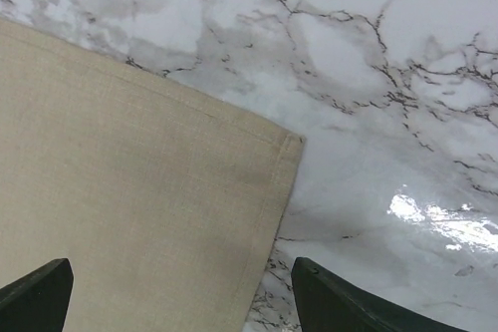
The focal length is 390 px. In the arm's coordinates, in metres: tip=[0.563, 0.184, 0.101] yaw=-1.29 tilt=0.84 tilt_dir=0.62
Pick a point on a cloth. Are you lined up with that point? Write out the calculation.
Cloth: pixel (28, 150)
Spot straight below the gripper: (232, 238)
Offset right in the picture ≈ -0.139 m
Offset up in the picture ≈ 0.055 m
Picture right, in the arm's axes = (cos(yaw), sin(yaw)) = (cos(-1.29), sin(-1.29)) = (0.277, -0.961)
Picture up, in the arm's axes = (-sin(yaw), cos(yaw)) = (0.961, 0.277)
Move = offset right × picture right + offset up × picture up = -0.139 × (0.277, -0.961) + 0.055 × (0.961, 0.277) = (0.014, 0.149) m
Target = tip + move = (0.563, 0.184) + (0.014, 0.149) = (0.577, 0.333) m
Distance to move = √(0.014² + 0.149²) = 0.150 m
Lined up (within 0.02 m)? 0.150 ≥ 0.02, so no
